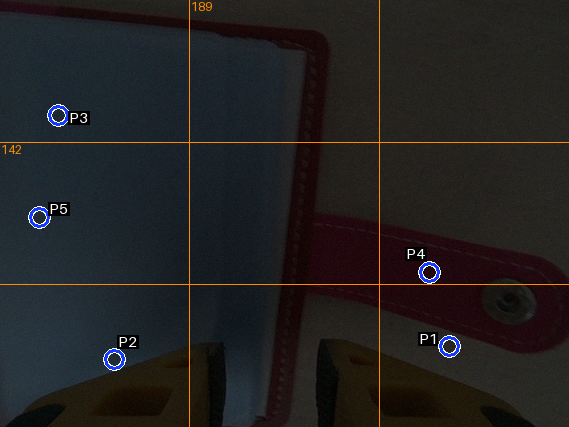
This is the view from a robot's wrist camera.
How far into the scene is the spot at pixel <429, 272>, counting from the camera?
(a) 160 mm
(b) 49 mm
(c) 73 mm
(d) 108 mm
d
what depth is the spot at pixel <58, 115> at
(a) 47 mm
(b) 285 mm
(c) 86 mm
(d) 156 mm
c
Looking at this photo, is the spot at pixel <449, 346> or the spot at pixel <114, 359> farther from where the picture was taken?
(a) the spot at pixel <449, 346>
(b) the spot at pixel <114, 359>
a
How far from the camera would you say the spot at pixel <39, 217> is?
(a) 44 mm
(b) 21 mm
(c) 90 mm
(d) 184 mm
c
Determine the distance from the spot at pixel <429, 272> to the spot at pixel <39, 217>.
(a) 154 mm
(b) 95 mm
b
